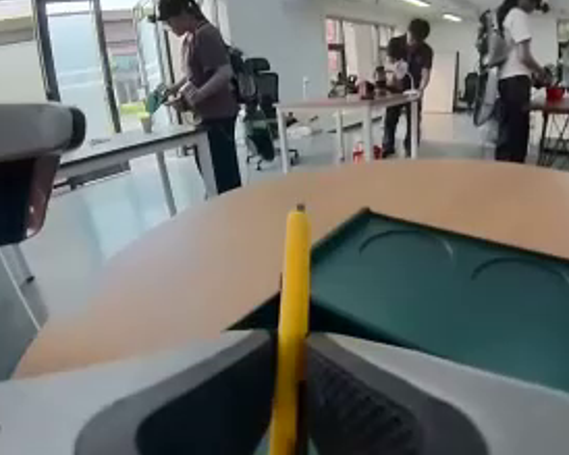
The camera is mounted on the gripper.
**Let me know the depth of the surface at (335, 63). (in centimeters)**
It's roughly 543.3 centimeters from the lens.

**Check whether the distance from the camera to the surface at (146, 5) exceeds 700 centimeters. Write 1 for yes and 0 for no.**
0

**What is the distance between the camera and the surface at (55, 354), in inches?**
Roughly 11.4 inches.

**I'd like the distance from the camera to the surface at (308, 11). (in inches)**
The surface at (308, 11) sits about 181.8 inches away.

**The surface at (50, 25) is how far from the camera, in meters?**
2.621 meters, roughly.

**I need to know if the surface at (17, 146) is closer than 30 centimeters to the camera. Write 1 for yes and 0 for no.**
1

